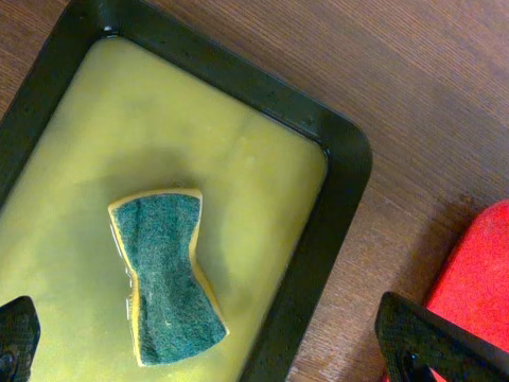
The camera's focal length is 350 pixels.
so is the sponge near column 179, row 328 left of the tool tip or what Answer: Yes.
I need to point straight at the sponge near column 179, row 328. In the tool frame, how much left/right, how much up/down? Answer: 1.6 centimeters left, 7.5 centimeters down.
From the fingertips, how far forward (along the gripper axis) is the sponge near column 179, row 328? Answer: 6.3 centimeters.
